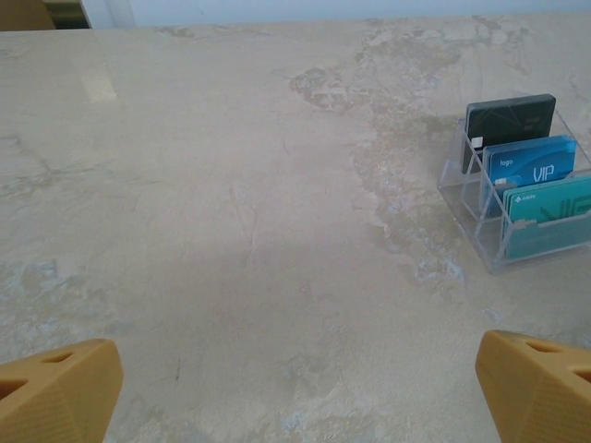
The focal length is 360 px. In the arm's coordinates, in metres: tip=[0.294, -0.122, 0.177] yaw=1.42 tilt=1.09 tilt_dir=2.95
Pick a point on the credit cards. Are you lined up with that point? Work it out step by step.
Credit cards: pixel (535, 164)
Where the gripper would land if lowered vertically: (272, 426)
Error right in the picture ≈ 0.211 m
Error up in the picture ≈ 0.187 m
Picture right, in the arm's axes = (cos(yaw), sin(yaw)) = (cos(1.42), sin(1.42)) = (0.150, 0.989)
Picture up, in the arm's axes = (-sin(yaw), cos(yaw)) = (-0.989, 0.150)
Move = error right · picture right + error up · picture up = 0.211 · (0.150, 0.989) + 0.187 · (-0.989, 0.150) = (-0.153, 0.237) m
New position = tip + move = (0.294, -0.122) + (-0.153, 0.237) = (0.141, 0.115) m
Length of the move = √((-0.153)² + 0.237²) = 0.282 m
Lined up (within 0.02 m)? 0.282 ≥ 0.02, so no
